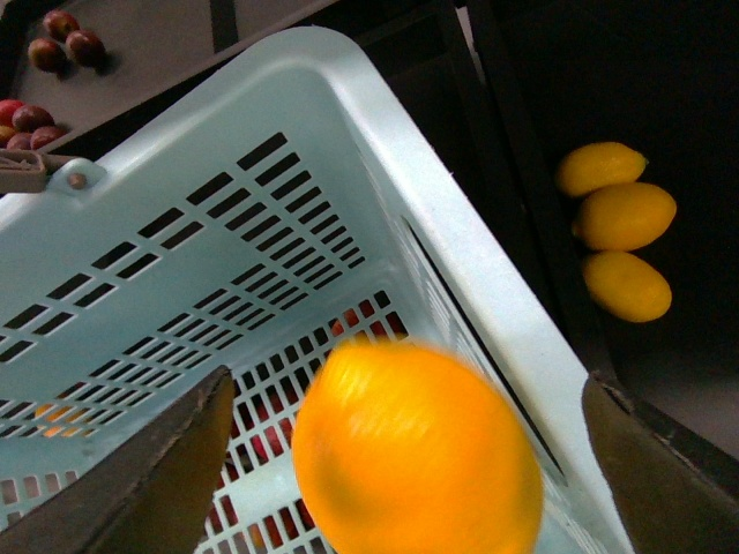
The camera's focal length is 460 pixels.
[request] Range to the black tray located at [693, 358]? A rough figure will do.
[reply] The depth is 0.40 metres.
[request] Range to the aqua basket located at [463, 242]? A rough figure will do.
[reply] The depth is 0.14 metres.
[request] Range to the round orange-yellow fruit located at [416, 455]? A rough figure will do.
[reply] The depth is 0.13 metres.
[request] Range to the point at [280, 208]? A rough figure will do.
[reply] The depth is 0.24 metres.
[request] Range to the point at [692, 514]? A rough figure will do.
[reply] The depth is 0.07 metres.
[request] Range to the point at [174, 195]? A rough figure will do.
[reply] The depth is 0.21 metres.
